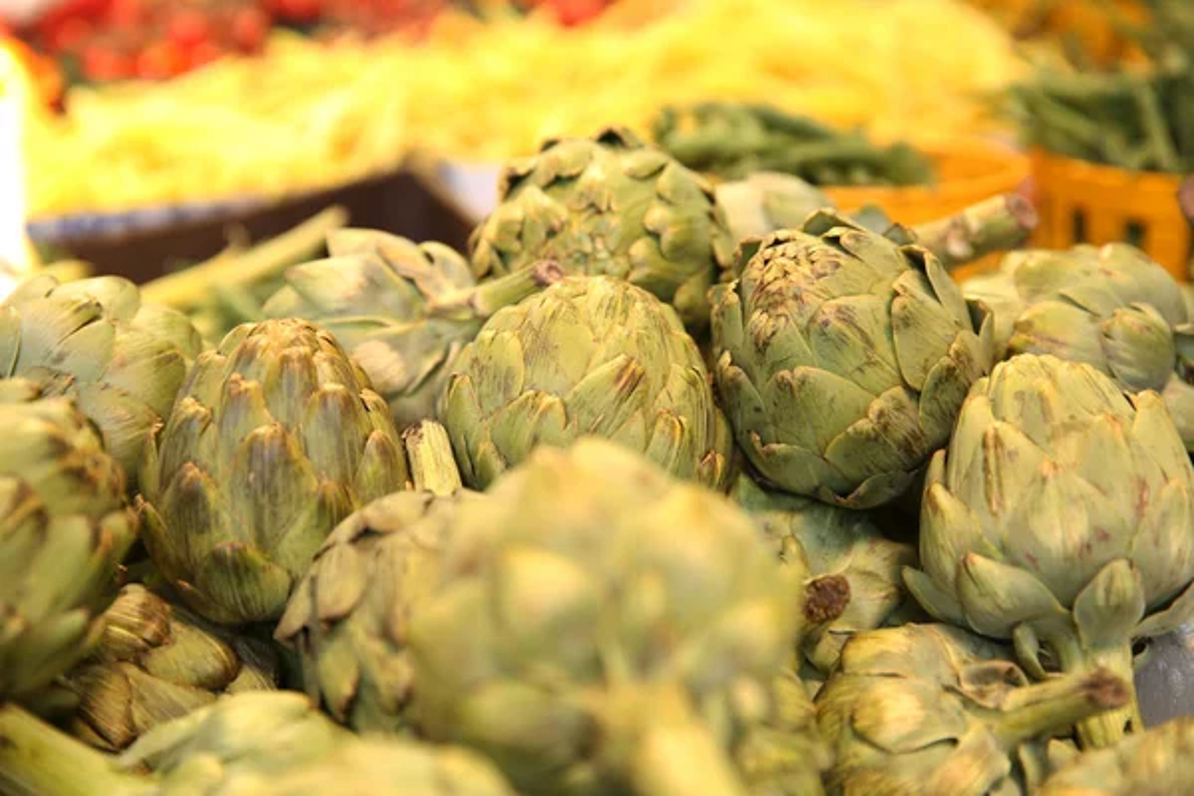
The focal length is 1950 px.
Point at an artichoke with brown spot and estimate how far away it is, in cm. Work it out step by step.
Pixel: (844, 359)
Opposite edges: (828, 211), (856, 506)
Apparent size = √((856 - 828)² + (506 - 211)²) = 296 px
Real size ≈ 9.4 cm
Distance from the camera = focal length · real size / apparent size = 1950 · 9.4 / 296 = 61.9 cm
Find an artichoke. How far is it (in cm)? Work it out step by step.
Pixel: (375, 599)
Opposite edges: (331, 711), (438, 428)
Apparent size = √((438 - 331)² + (711 - 428)²) = 303 px
Real size ≈ 8.3 cm
Distance from the camera = focal length · real size / apparent size = 1950 · 8.3 / 303 = 53.4 cm
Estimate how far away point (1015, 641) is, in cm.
58.2
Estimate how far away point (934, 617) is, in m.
0.607
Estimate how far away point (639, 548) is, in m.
0.454
